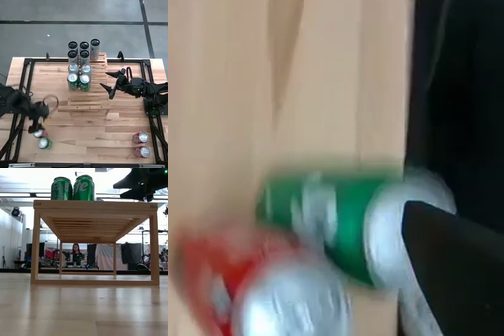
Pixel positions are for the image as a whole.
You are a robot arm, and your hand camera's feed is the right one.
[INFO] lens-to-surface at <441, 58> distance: 40.1 cm
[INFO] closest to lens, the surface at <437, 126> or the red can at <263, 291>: the red can at <263, 291>
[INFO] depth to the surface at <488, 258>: 8.3 cm
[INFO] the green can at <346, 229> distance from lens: 20.3 cm
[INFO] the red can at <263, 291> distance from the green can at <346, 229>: 5.4 cm
